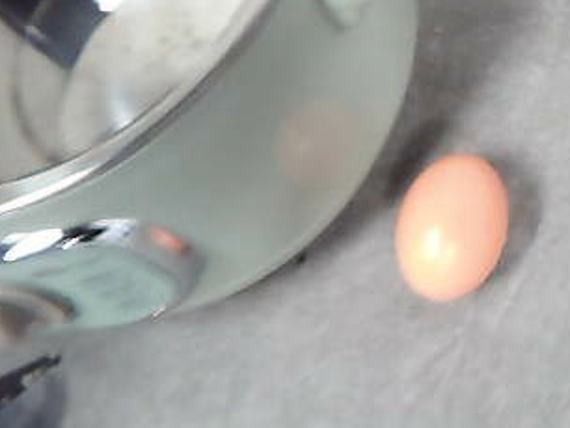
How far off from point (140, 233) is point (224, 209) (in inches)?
1.16

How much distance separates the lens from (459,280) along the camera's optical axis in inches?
12.27

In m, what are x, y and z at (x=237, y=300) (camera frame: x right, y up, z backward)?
(-0.021, -0.038, -0.375)

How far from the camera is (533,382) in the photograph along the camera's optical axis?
31.4cm

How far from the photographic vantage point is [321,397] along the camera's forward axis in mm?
344

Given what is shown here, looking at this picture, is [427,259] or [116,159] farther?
[427,259]

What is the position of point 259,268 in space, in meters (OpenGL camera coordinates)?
(-0.010, -0.022, -0.333)

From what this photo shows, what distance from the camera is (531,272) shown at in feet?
1.079

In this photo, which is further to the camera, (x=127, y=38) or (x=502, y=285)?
(x=127, y=38)

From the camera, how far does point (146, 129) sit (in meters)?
0.255

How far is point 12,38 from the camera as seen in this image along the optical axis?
16.22 inches

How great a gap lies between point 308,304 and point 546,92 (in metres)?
0.138

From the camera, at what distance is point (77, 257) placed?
281 mm

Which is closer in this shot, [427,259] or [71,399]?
[427,259]

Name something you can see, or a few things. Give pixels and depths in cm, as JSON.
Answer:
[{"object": "egg", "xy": [451, 226], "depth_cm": 31.0}]

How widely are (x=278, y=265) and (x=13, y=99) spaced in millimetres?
158

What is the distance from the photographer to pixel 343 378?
0.344 m

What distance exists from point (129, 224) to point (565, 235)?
17.0cm
